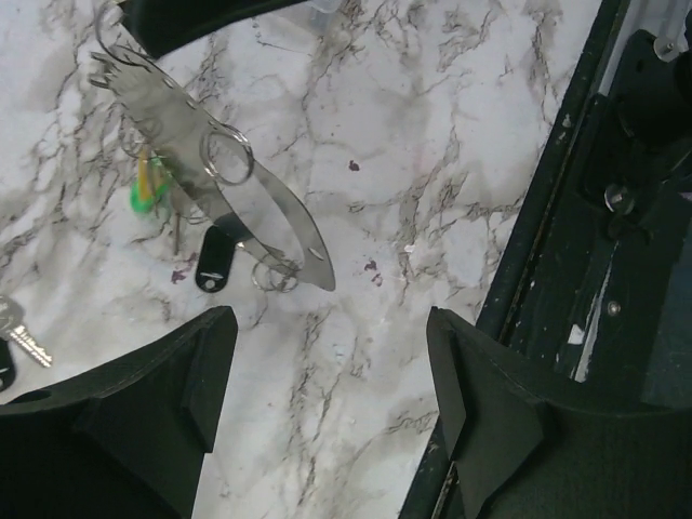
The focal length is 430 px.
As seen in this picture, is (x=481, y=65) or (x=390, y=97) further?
(x=481, y=65)

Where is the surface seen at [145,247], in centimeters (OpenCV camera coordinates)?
(-13.8, -1.2, 28.4)

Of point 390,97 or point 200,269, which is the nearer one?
point 200,269

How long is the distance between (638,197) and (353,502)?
0.349 m

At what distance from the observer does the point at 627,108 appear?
376 millimetres

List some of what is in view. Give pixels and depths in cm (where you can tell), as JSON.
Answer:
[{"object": "black-tagged key", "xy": [213, 267], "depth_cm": 29.1}, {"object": "keyring", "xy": [250, 167]}, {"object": "green-tagged key", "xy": [147, 185], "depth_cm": 29.2}]

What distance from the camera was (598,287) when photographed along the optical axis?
356 mm

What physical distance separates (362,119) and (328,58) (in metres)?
0.058

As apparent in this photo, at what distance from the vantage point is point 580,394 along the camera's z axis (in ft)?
0.246

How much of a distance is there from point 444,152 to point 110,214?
0.255 m

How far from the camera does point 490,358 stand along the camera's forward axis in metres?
0.095

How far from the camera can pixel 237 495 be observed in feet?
0.880

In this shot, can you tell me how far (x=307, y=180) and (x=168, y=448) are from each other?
0.248 metres

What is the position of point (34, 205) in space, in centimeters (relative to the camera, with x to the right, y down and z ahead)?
(-20.6, -3.8, 27.4)

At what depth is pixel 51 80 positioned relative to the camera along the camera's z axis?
0.956 ft

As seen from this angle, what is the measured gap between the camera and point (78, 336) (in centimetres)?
26.5

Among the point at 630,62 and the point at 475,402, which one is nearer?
the point at 475,402

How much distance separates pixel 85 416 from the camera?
6.5cm
